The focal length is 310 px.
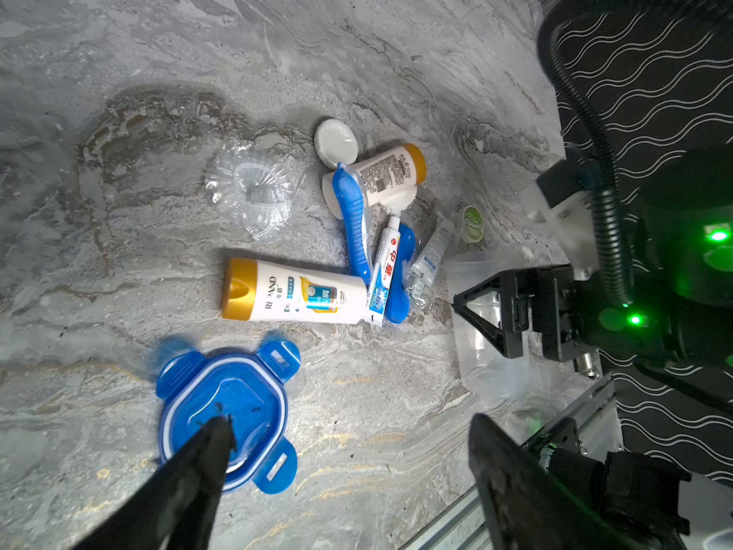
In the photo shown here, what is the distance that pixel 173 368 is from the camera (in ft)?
0.652

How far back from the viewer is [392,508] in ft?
0.993

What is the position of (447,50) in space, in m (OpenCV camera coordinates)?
(0.111, -0.291, 0.419)

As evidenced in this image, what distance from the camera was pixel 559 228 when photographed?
0.236 meters

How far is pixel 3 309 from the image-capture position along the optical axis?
0.520 feet

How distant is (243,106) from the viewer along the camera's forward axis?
246 mm

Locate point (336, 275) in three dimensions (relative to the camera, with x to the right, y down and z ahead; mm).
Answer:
(-28, 0, 268)

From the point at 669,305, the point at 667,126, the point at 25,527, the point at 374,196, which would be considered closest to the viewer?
the point at 25,527

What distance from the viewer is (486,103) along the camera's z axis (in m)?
0.465

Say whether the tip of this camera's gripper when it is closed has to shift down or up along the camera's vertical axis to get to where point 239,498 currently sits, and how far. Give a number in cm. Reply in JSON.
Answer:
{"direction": "down", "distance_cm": 10.5}

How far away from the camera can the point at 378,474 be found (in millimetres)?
296

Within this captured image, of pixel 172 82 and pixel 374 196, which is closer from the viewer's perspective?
pixel 172 82

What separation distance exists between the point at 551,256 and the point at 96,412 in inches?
23.92

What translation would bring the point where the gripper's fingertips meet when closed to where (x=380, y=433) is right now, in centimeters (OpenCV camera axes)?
(1.8, 9.5, 20.4)

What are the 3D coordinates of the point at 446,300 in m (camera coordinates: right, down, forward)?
(0.094, 0.028, 0.374)

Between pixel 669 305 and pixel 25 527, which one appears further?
pixel 669 305

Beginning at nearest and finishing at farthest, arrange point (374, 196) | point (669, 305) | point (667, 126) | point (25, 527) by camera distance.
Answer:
point (25, 527), point (669, 305), point (374, 196), point (667, 126)

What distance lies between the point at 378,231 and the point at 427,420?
195 millimetres

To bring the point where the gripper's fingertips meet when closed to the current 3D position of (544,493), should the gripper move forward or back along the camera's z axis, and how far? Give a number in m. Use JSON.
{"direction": "back", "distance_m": 0.025}

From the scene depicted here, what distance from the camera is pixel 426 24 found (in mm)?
397

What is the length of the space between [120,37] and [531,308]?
365 millimetres

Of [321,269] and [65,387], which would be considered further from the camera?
[321,269]

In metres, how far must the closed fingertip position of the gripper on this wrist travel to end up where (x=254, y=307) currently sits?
0.148

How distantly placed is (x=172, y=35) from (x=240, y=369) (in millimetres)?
240

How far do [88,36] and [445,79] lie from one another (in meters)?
0.377

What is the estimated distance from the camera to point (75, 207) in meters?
0.178

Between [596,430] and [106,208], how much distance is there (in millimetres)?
748
